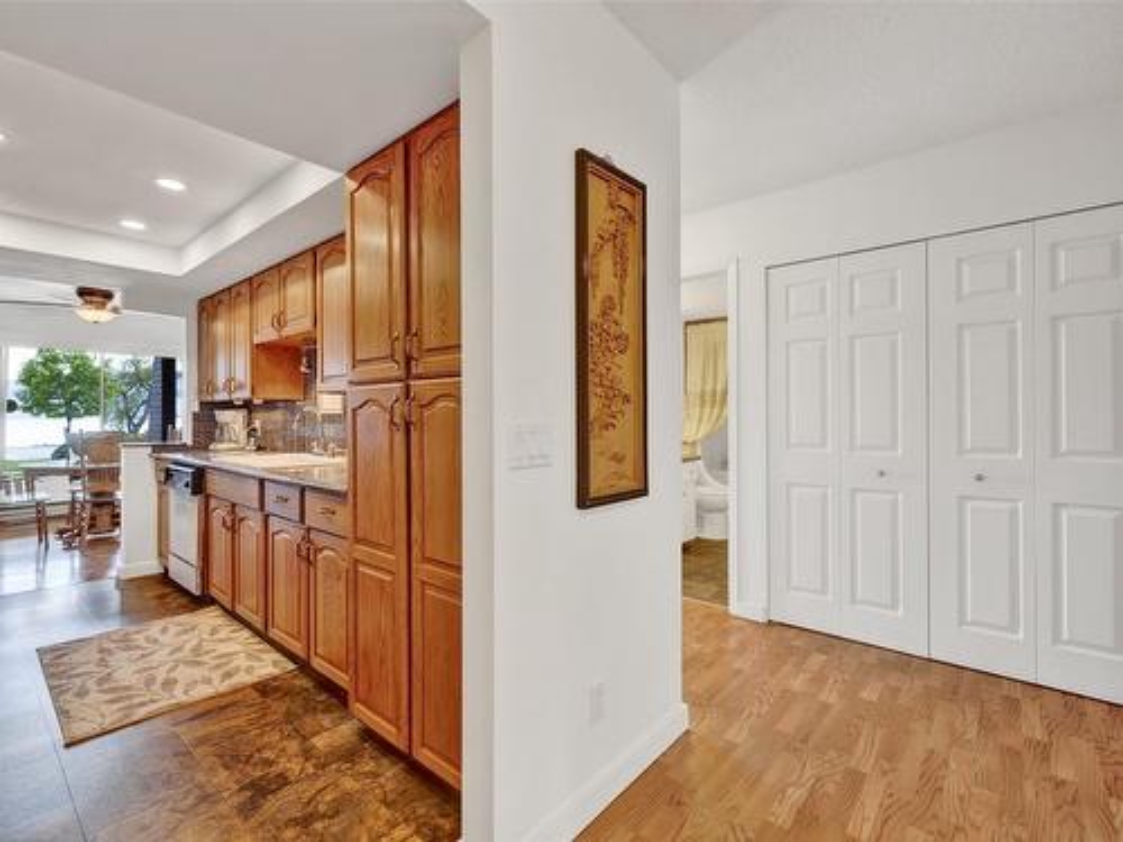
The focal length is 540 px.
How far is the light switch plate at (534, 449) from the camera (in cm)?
143.1
